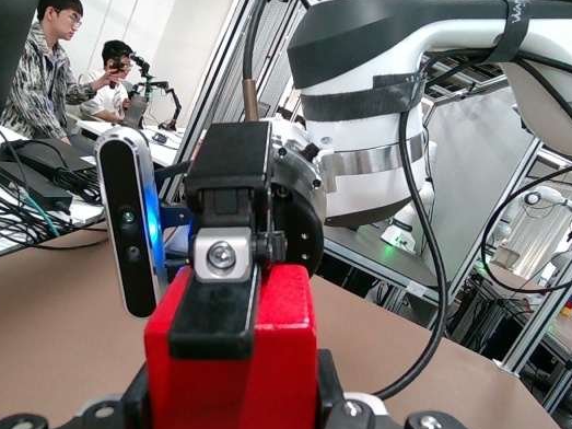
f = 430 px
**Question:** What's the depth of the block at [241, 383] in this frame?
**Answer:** Approximately 11.5 centimeters.

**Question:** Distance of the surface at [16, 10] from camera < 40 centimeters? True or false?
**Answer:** False

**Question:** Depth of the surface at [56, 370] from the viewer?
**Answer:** Maybe 50.7 centimeters.

